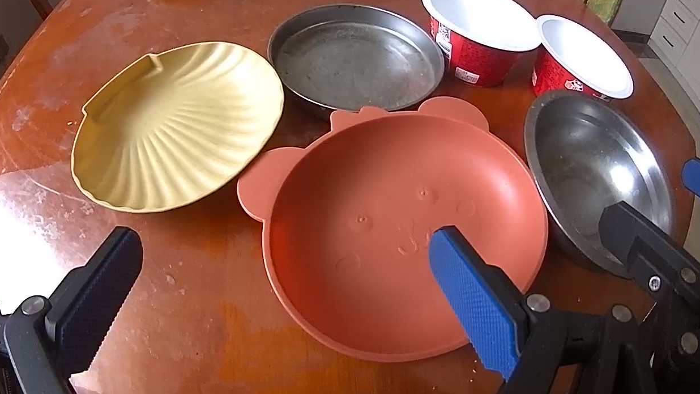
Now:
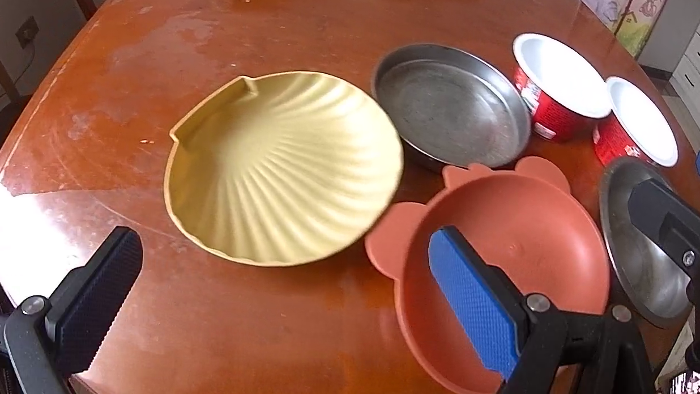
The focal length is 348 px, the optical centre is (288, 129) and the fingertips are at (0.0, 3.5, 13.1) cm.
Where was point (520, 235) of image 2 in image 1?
[431, 179]
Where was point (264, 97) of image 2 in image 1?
[169, 71]
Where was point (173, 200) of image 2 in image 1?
[76, 166]
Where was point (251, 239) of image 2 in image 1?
[144, 194]
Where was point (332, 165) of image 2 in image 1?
[223, 124]
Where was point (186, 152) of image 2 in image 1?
[95, 125]
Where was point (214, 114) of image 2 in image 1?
[123, 90]
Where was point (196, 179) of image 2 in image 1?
[101, 148]
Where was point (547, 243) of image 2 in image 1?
[466, 186]
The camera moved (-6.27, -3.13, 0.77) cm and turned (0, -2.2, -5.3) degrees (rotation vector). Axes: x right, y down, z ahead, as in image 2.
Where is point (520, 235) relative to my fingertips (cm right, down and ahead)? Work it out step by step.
In image 1: (431, 179)
Lens distortion: too large to triangulate
Estimated depth ≈ 18.5 cm
Right of the camera ≈ 15.4 cm
Down from the camera ≈ 7.0 cm
Offset = (right, down, depth) − fingertips = (15.4, 7.0, 18.5) − (0.0, 3.5, 13.1) = (15.4, 3.5, 5.4) cm
Between the fingers? no
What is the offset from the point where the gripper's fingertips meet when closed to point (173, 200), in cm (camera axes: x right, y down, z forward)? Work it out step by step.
In image 1: (76, 166)
Lens distortion: too large to triangulate
Estimated depth ≈ 19.1 cm
Right of the camera ≈ -6.7 cm
Down from the camera ≈ 4.1 cm
Offset = (right, down, depth) − fingertips = (-6.7, 4.1, 19.1) − (0.0, 3.5, 13.1) = (-6.7, 0.6, 6.0) cm
Between the fingers? no
